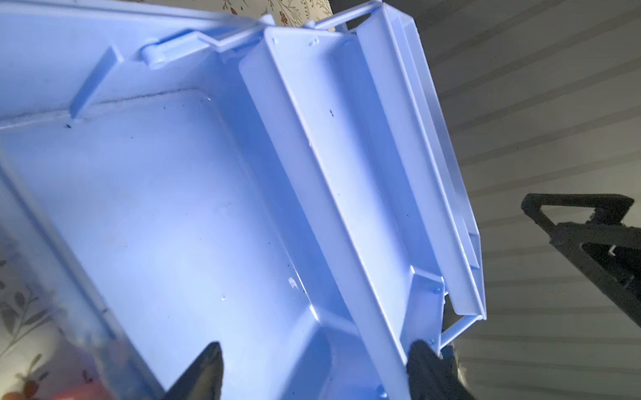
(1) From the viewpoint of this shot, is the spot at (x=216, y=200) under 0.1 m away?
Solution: no
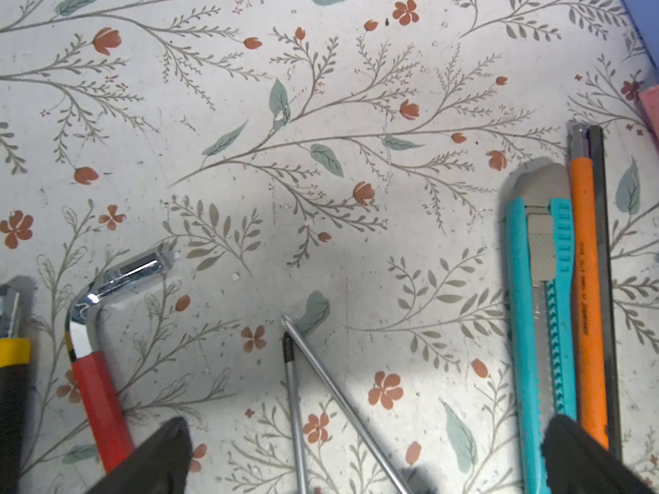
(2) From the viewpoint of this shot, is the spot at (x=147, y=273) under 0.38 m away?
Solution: yes
